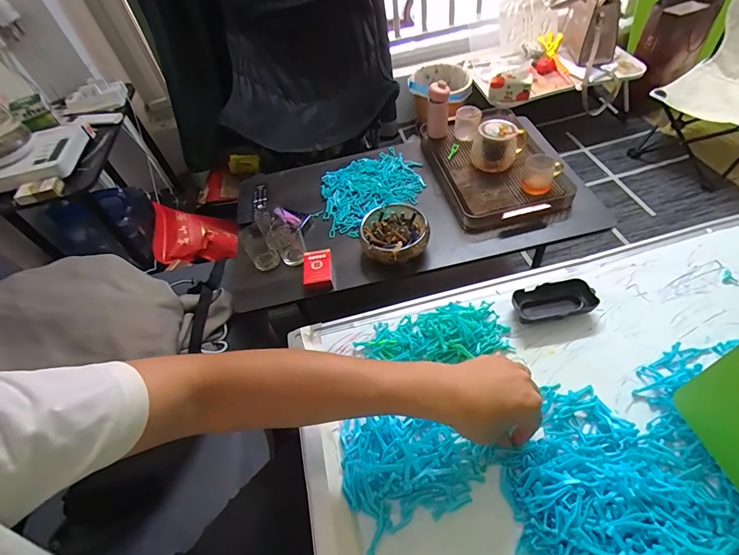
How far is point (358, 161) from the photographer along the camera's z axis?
1.007 metres

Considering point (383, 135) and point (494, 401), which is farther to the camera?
point (383, 135)

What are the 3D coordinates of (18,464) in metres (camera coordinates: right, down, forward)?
(-0.221, 0.118, 0.245)

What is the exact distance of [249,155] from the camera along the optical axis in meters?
1.729

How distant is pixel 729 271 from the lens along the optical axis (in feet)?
1.838

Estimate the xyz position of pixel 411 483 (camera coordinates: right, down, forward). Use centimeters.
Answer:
(4.5, 22.1, 41.8)

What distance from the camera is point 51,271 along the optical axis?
787 mm

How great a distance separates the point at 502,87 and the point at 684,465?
4.250ft

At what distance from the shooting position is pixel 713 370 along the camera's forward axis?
37.5cm

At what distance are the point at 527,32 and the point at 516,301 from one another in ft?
4.915

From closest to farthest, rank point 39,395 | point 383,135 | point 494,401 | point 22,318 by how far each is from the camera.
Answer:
point 39,395, point 494,401, point 22,318, point 383,135

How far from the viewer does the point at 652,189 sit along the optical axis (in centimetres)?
140.5

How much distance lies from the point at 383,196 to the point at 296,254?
250mm

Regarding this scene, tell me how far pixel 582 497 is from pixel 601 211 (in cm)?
61.1

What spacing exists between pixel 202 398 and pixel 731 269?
2.351 ft

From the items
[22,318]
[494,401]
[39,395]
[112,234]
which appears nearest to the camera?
[39,395]

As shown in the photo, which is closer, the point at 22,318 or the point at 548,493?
the point at 548,493

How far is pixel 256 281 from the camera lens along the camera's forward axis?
818 millimetres

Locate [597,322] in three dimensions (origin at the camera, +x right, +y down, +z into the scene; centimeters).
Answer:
(31.4, 6.2, 53.6)

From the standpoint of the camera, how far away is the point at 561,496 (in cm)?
39.1

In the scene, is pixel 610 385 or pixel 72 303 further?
pixel 72 303

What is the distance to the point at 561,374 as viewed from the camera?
49.5 cm

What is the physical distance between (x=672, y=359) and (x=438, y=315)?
294 mm
